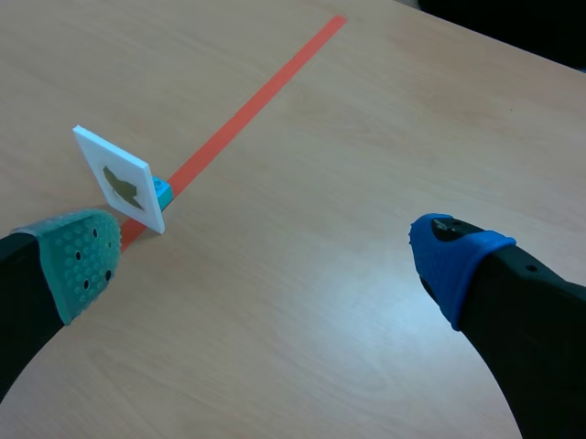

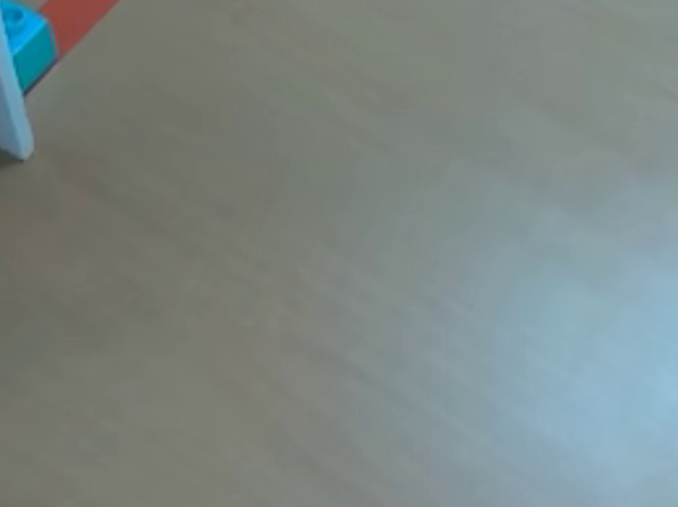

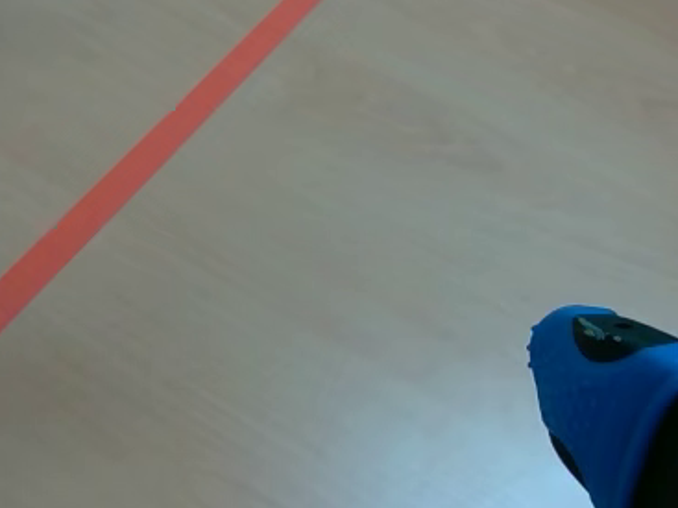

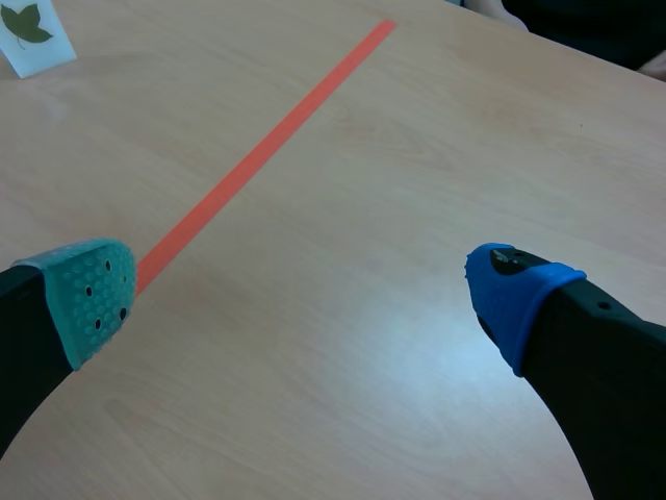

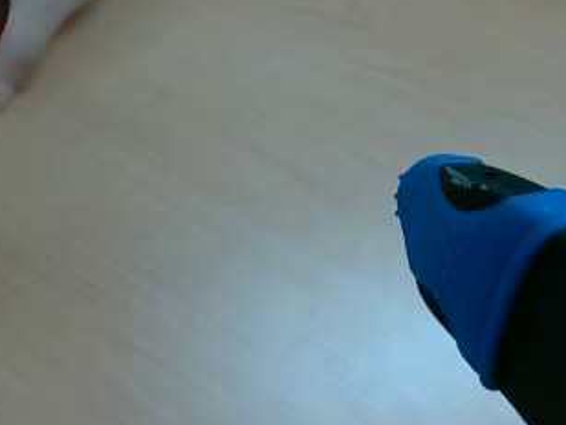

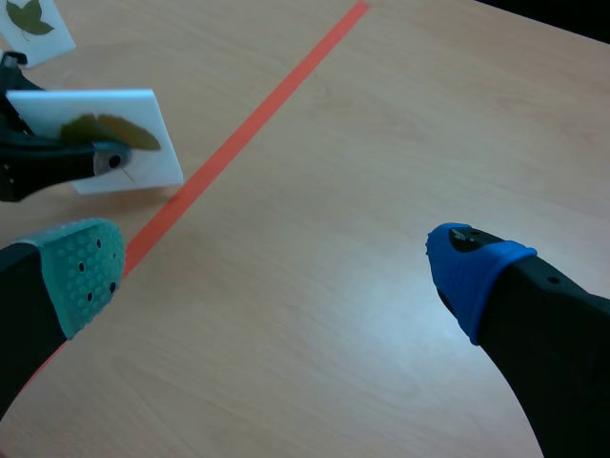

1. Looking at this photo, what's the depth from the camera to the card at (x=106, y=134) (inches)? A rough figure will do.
It's about 10 inches away.
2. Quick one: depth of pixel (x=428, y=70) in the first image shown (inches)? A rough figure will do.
Close to 19 inches.
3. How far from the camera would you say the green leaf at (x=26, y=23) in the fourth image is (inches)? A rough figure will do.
It's 15 inches away.
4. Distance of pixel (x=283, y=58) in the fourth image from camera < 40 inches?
Yes.
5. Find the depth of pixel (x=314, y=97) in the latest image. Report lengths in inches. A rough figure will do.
It's roughly 17 inches from the lens.
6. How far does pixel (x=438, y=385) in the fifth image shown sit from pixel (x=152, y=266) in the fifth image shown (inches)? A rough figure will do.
It's about 5 inches.
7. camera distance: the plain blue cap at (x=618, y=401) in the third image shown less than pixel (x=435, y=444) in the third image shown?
Yes.
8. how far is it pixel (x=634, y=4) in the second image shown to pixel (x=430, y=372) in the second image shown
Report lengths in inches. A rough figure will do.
Looks like 6 inches.
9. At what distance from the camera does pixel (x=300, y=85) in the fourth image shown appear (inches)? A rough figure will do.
Close to 18 inches.
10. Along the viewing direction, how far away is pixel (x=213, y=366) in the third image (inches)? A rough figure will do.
13 inches, roughly.
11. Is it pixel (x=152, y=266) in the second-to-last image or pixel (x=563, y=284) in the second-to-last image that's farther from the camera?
That would be pixel (x=152, y=266) in the second-to-last image.
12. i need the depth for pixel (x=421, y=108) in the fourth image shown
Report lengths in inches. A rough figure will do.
Somewhere near 18 inches.
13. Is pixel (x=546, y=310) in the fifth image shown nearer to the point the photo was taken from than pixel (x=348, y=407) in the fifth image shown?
Yes.
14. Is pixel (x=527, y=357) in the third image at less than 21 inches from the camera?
Yes.
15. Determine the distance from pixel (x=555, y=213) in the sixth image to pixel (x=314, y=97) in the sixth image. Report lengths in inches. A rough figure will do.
Approximately 11 inches.
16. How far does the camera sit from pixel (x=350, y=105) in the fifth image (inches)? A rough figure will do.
Roughly 15 inches.
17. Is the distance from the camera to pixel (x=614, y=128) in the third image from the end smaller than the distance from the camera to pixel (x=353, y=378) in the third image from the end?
No.
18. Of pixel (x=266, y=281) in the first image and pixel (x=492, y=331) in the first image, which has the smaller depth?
Pixel (x=492, y=331) in the first image is closer to the camera.
